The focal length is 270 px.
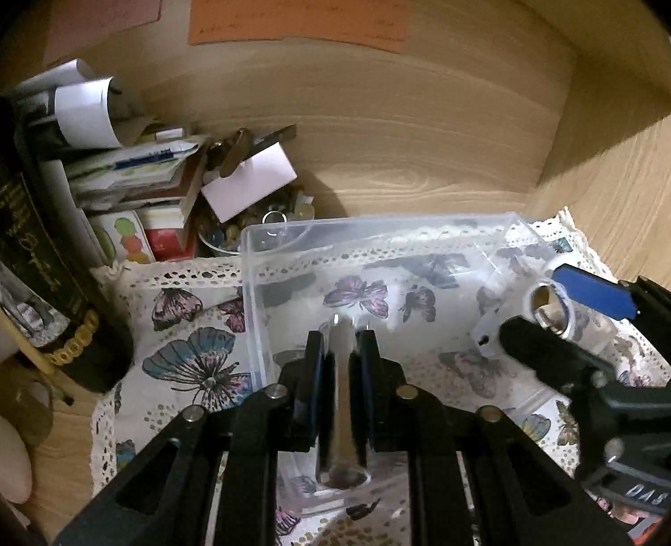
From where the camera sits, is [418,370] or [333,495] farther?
[418,370]

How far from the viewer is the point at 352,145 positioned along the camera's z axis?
272 millimetres

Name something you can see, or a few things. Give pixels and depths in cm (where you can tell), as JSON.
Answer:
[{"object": "shiny metal cylinder", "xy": [342, 410], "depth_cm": 8.2}, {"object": "clear plastic box", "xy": [379, 225]}, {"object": "butterfly cloth", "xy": [187, 361], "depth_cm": 16.3}]

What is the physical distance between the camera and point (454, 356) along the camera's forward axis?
0.644 ft

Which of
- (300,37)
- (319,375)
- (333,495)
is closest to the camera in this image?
(319,375)

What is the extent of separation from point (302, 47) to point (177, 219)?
0.186 meters

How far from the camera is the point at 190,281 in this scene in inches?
7.51

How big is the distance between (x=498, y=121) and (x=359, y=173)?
0.214 m

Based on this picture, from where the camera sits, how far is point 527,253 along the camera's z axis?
0.222 meters

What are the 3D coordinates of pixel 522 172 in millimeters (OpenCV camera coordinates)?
(307, -165, 351)

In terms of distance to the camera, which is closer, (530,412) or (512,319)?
(512,319)

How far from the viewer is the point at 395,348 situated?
0.654 ft

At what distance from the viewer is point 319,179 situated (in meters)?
0.291

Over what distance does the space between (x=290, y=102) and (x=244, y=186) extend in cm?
10.3

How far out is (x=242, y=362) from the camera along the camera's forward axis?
6.90 inches

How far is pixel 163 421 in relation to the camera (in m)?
0.133

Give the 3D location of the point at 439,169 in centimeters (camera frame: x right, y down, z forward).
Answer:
(13.5, -13.4, 32.0)

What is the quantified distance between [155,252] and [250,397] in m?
0.155
